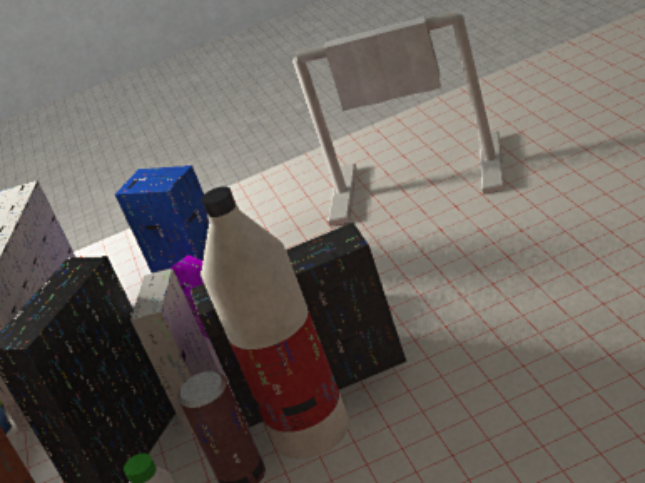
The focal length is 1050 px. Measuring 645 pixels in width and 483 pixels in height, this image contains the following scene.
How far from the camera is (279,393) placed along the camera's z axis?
1080mm

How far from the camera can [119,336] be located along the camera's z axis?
3.841ft

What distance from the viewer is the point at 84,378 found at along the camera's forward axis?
3.659ft

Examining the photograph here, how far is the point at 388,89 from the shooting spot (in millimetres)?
1476

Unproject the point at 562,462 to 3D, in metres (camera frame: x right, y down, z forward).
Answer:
(0.231, 0.213, 1.017)

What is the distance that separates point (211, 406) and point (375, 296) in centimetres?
23.2

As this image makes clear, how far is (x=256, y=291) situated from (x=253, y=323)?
0.037 m

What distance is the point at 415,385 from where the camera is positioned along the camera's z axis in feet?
3.862

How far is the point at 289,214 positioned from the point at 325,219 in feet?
0.229

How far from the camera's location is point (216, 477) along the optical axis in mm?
1107

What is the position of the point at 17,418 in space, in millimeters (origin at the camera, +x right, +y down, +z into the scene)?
(-386, 224, 1312)

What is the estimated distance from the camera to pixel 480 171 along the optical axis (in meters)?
1.536

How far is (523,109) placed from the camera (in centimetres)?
165.7

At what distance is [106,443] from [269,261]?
0.994 ft

